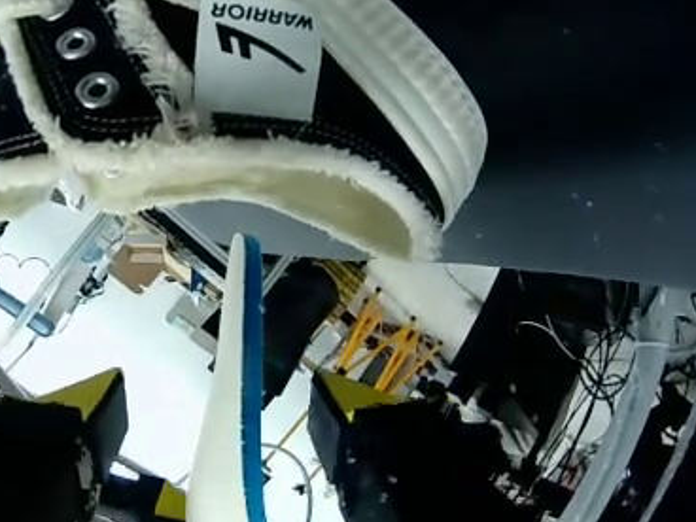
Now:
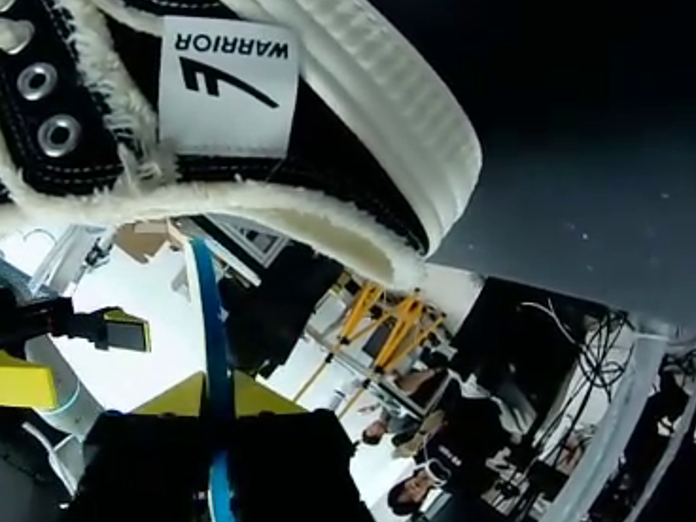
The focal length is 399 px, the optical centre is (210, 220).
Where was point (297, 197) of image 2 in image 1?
[324, 156]
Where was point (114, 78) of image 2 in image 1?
[152, 42]
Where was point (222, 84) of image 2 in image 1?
[254, 48]
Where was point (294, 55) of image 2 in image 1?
[317, 28]
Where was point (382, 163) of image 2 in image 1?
[400, 129]
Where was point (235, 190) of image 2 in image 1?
[266, 146]
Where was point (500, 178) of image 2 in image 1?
[505, 155]
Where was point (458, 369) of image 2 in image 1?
[458, 392]
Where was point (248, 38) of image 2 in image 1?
[277, 10]
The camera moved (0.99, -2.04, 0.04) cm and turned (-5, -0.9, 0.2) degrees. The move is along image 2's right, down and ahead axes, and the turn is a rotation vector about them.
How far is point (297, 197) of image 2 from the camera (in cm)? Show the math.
In image 1: (324, 156)
Lens distortion: small
Without the rotation = (324, 156) rotated by (5, 0.9, -0.2) degrees = (333, 119)
Parallax in y = 119 − 197 = -78 px
Pixels from centre = 119 − 220 = -101 px
Depth = (focal length × move down − pixels from centre × move ahead) ÷ parallax = (399 × (-2.04) − (-101) × 0.04) ÷ (-78) = (-813.96 − (-4.04)) ÷ (-78) = -809.92 ÷ (-78) = 10.4 cm
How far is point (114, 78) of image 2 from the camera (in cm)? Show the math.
In image 1: (152, 42)
Lens distortion: too large to triangulate
Depth ≈ 9.3 cm
